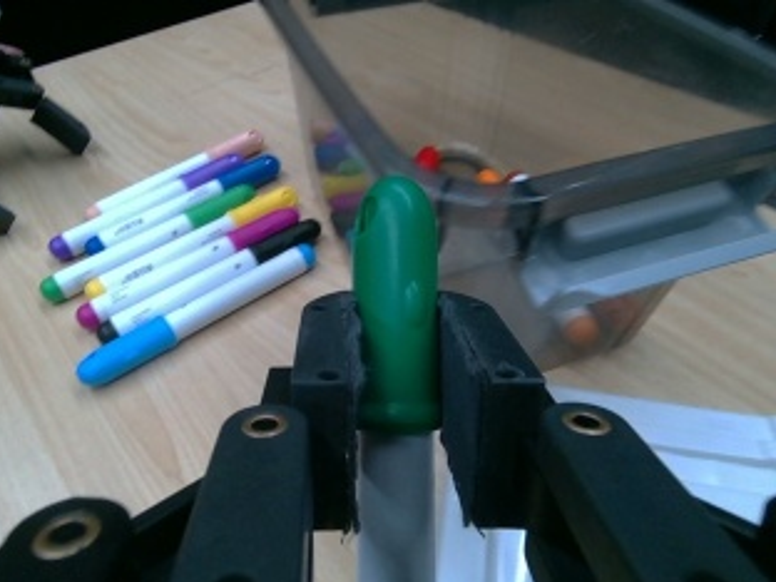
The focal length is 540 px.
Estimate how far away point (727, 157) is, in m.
0.156
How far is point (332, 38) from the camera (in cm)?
31.9
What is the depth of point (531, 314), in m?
0.207
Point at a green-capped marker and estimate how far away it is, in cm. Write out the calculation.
Position in the image: (396, 227)
Endpoints: (359, 306), (434, 305)
Size in pixels = sqrt((434 - 359)**2 + (306 - 305)**2) = 75 px
True size ~ 1.4 cm
Distance from the camera = focal length * true size / size in pixels = 540 * 1.4 / 75 = 10.1 cm
